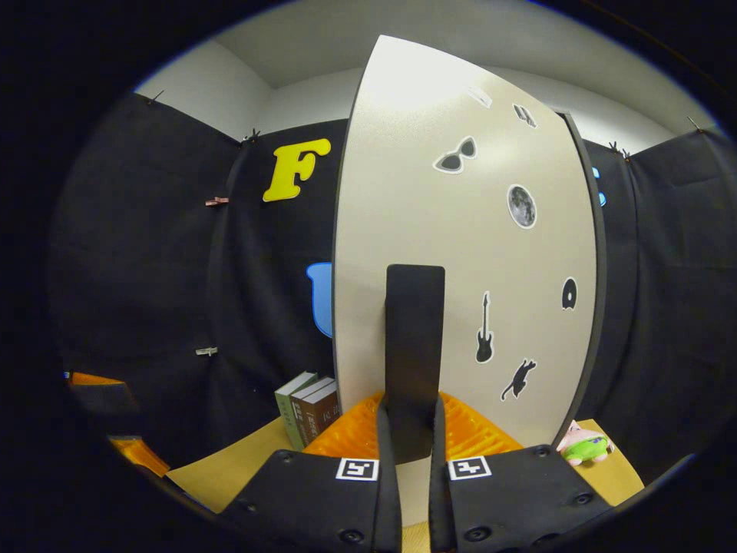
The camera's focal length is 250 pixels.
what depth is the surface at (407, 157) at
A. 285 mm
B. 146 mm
B
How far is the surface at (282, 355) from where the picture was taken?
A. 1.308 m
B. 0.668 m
B
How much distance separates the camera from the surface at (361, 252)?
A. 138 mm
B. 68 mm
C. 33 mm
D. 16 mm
A
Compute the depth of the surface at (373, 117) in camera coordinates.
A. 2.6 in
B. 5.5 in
B
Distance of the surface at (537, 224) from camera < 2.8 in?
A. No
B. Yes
A
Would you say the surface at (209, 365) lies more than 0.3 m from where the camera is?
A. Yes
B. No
A
